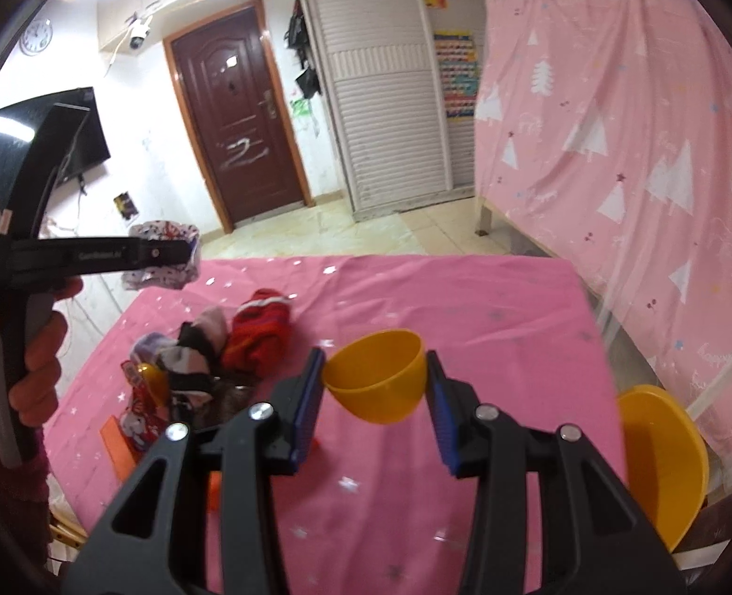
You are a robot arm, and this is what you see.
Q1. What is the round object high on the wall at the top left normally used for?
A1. It is a clock, which is used for telling the time.

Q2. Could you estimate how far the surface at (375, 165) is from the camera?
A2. 186.2 cm

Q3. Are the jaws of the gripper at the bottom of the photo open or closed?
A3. The jaws are open, with a gap between them filled by a yellow bowl-shaped object.

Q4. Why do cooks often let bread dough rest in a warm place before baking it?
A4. The warmth helps the yeast make gas, so the dough rises and the bread turns out lighter.

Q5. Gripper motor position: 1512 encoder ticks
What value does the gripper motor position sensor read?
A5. The gripper motor position reads 1512 encoder ticks.

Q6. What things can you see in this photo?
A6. I can see a yellow bowl-shaped object, a pile of fabric items, a table with a pink cover, a pink curtain with white trees, a brown door, a wall clock, a dark screen, and a hand holding another gripper.

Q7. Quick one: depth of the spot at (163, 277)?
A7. 17.1 cm

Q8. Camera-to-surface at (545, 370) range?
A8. 16.6 cm

